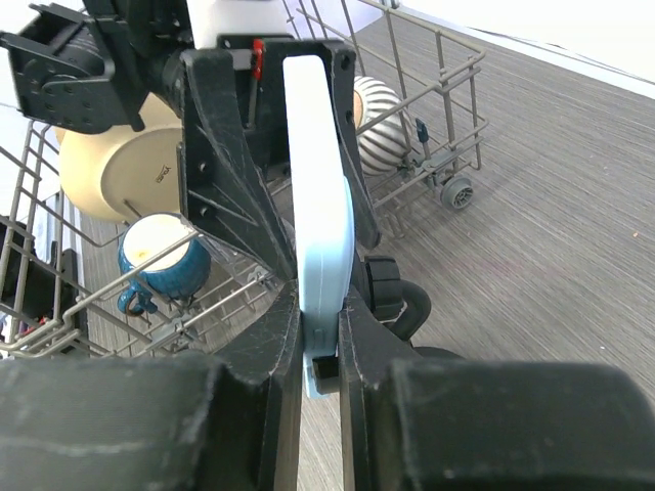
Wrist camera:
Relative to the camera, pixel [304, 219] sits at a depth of 9.0 centimeters.
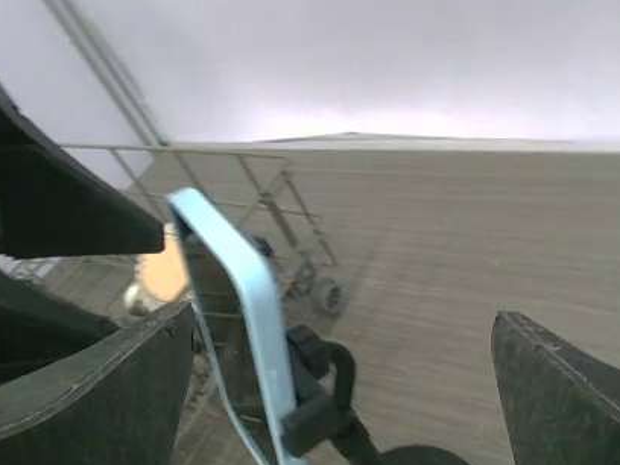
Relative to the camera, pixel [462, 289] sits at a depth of 53.2 centimeters.
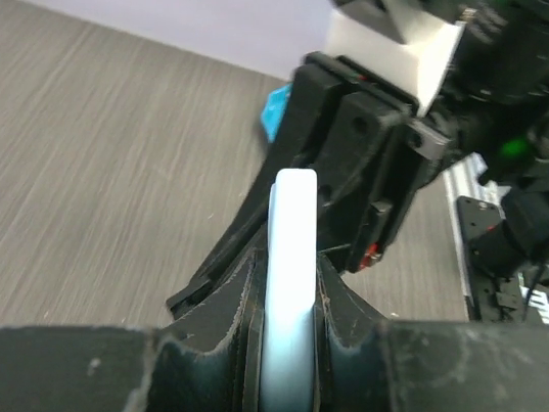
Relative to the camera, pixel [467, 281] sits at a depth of 49.1 centimeters.
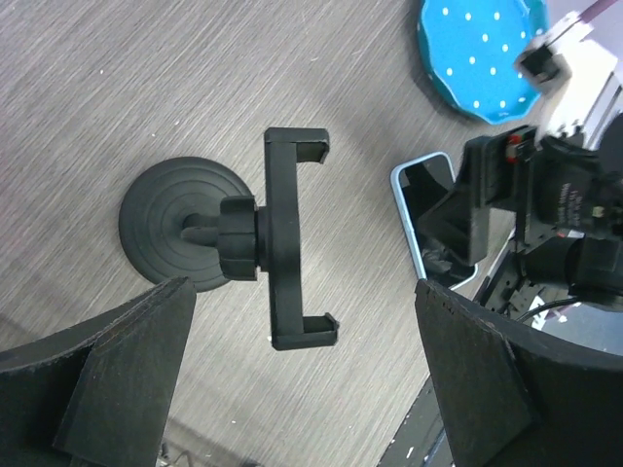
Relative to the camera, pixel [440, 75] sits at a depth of 40.9 centimeters.
